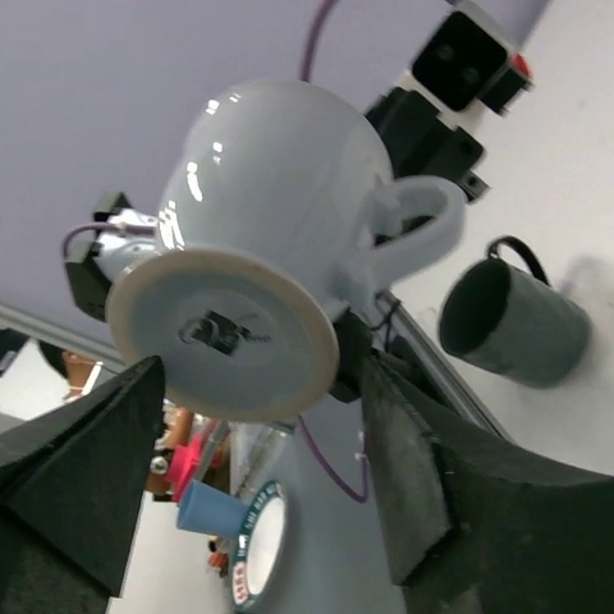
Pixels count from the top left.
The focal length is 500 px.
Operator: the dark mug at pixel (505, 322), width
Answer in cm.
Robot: approximately 11.6 cm
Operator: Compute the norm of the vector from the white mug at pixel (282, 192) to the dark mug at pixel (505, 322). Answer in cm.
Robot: approximately 29.1 cm
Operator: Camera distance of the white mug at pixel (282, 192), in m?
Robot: approximately 0.147 m
